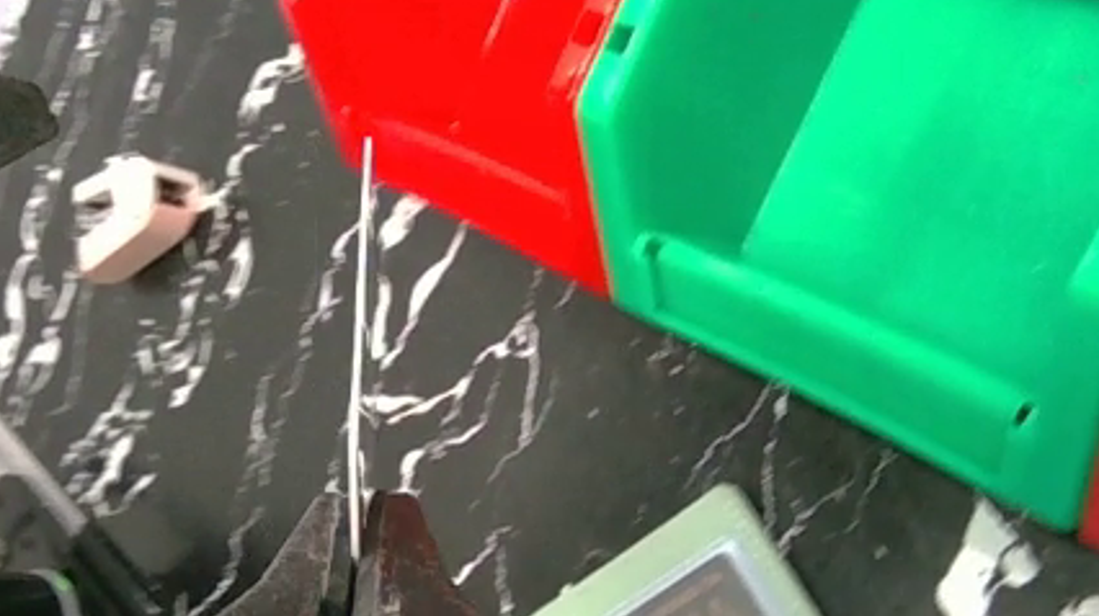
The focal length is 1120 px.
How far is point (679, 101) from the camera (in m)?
0.257
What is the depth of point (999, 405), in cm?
21.5
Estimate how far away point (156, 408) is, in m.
0.483
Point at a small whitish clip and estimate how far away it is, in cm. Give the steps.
Location: (140, 204)
Edges: (100, 174), (161, 253)
Span in the image = √((161 − 100)² + (253 − 174)²) = 100 px
True span ≈ 4.3 cm
Distance from the camera = focal length × true span / span in the image = 1120 × 4.3 / 100 = 48.2 cm
